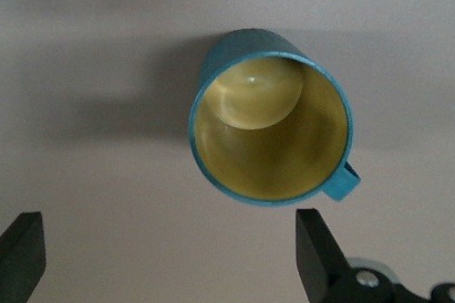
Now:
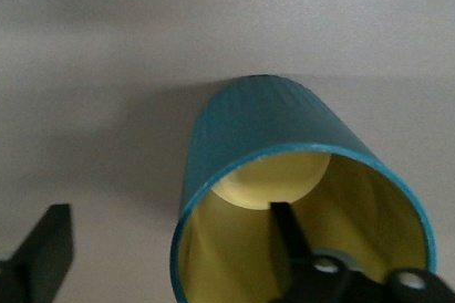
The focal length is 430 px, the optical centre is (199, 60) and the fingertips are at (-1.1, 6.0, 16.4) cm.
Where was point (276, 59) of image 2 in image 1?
[261, 17]
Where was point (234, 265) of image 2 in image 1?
[233, 157]
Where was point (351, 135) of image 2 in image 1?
[307, 58]
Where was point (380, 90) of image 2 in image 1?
[338, 40]
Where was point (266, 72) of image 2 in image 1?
[254, 26]
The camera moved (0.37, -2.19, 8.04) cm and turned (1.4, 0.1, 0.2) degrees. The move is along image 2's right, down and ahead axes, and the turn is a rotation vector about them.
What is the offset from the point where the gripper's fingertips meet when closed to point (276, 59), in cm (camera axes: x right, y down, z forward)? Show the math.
In image 1: (261, 17)
Lens distortion: small
Without the rotation = (261, 17) rotated by (-1.4, -0.1, -0.2) degrees = (260, 27)
Parallax in y = 27 − 59 = -32 px
Pixels from centre = 27 − 60 = -33 px
Depth = (focal length × move down − pixels from centre × move ahead) / parallax = (430 × (-2.19) − (-33) × 8.04) / (-32) = (-941.7 − (-265.32)) / (-32) = -676.38 / (-32) = 21.1 cm
Right of the camera = (x − centre x) × depth / focal length = (276 − 199) × 21.1 / 430 = 3.8 cm
Down from the camera = (y − centre y) × depth / focal length = (59 − 60) × 21.1 / 430 = 0.0 cm
From the fingertips = (right, down, depth) − fingertips = (3.8, 0.0, 21.1) − (-1.1, 6.0, 16.4) = (4.9, -6.0, 4.7) cm
Is that point where the fingertips would close? no
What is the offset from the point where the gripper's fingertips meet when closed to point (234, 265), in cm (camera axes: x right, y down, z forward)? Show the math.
In image 1: (233, 157)
Lens distortion: small
Without the rotation = (233, 157) rotated by (-1.4, -0.1, -0.2) degrees = (233, 168)
Parallax in y = 168 − 265 = -97 px
Pixels from centre = 168 − 60 = 108 px
Depth = (focal length × move down − pixels from centre × move ahead) / parallax = (430 × (-2.19) − 108 × 8.04) / (-97) = (-941.7 − 868.32) / (-97) = -1810.02 / (-97) = 18.7 cm
Right of the camera = (x − centre x) × depth / focal length = (234 − 199) × 18.7 / 430 = 1.5 cm
Down from the camera = (y − centre y) × depth / focal length = (265 − 60) × 18.7 / 430 = 8.9 cm
From the fingertips = (right, down, depth) − fingertips = (1.5, 8.9, 18.7) − (-1.1, 6.0, 16.4) = (2.6, 2.9, 2.3) cm
Is that point where the fingertips would close? no
